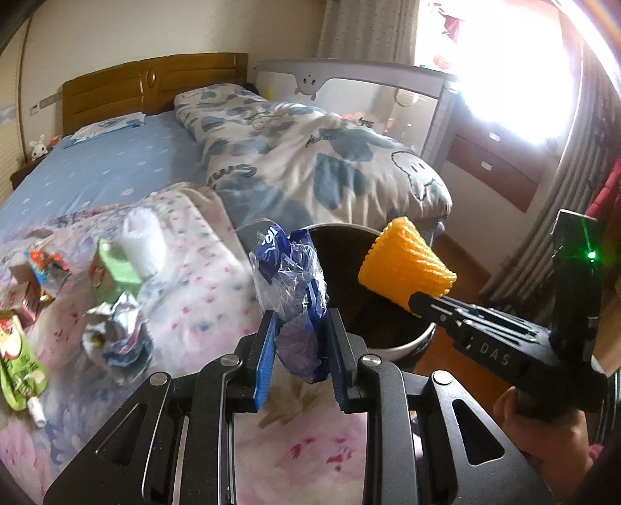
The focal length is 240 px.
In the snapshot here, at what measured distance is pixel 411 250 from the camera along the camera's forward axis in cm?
17.1

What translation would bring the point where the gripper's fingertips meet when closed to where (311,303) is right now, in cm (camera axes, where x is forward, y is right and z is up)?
(-1.3, 0.6, 1.1)

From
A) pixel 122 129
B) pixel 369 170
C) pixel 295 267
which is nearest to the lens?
pixel 295 267

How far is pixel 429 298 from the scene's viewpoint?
161 mm

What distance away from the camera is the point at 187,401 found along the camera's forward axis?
0.06 m

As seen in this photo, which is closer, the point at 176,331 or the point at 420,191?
the point at 176,331

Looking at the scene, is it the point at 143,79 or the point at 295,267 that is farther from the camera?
the point at 143,79

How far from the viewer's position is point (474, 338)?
0.10 meters

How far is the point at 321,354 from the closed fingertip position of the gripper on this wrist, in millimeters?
27

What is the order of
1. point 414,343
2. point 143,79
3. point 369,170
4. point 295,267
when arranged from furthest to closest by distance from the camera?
point 143,79
point 369,170
point 414,343
point 295,267

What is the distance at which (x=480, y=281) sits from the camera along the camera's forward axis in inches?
48.55

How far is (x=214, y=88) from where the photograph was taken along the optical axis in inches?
60.73

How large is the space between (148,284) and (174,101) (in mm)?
2007

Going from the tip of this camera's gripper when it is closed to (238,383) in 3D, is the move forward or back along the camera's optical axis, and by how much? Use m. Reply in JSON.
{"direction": "back", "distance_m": 0.061}

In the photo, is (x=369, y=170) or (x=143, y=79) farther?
(x=143, y=79)

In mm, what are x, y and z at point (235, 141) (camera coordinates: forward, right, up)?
(574, -171, 302)

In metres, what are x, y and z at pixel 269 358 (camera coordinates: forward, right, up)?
(0.089, -0.012, -0.041)

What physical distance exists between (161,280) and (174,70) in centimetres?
217.8

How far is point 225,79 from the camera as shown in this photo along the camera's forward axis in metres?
1.67

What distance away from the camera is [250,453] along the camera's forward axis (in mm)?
125

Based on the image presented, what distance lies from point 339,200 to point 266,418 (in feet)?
1.12

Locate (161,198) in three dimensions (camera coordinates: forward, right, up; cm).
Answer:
(36.4, -24.1, 9.9)

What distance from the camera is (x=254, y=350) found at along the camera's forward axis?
0.276 feet

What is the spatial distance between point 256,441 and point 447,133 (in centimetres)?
90.5

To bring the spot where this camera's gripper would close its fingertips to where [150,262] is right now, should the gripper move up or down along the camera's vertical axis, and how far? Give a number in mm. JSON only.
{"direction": "up", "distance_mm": 27}

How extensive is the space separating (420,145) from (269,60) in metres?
1.53

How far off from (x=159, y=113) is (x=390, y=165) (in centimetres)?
204.8
